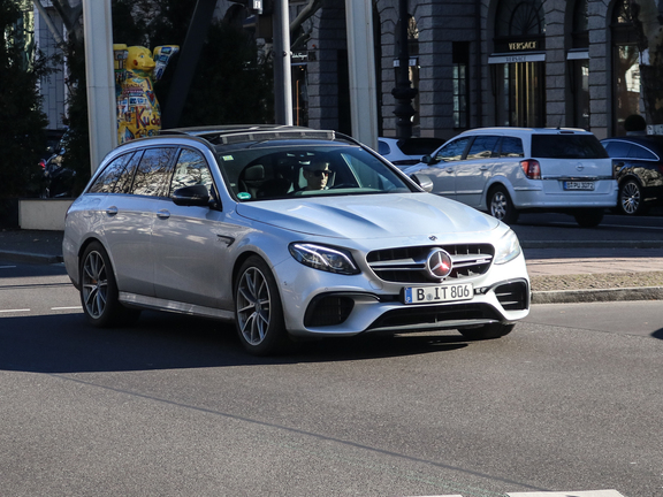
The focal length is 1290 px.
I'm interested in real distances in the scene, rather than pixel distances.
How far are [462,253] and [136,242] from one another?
2968 mm

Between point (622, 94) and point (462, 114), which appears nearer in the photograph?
point (622, 94)

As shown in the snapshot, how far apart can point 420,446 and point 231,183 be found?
3.91 meters

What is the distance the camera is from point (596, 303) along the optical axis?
11.7 meters

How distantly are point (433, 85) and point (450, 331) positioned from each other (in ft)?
117

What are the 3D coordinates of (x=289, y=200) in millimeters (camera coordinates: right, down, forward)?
(-299, -340, 9173)

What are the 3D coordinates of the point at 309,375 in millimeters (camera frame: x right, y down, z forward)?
(-140, 795, 8047)

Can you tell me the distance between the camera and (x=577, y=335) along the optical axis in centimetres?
969

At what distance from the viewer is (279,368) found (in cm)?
834

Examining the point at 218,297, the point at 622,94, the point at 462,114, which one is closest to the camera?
the point at 218,297

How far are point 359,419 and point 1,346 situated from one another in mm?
4013

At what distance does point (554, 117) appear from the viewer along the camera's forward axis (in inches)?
1618

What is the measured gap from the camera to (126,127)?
20884 mm

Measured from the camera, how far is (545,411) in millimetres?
6782

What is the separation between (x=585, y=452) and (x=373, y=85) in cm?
1365

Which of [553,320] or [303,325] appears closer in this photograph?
[303,325]

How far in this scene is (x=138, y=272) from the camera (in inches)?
403

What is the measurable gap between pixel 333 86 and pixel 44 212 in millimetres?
29852

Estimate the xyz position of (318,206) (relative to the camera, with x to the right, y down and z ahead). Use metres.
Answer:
(-0.09, -0.29, 8.90)

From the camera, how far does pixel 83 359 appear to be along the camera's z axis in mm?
8989

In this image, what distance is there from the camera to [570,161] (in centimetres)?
2105

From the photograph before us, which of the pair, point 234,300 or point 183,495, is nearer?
point 183,495

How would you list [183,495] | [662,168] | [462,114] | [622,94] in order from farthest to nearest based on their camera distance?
[462,114], [622,94], [662,168], [183,495]
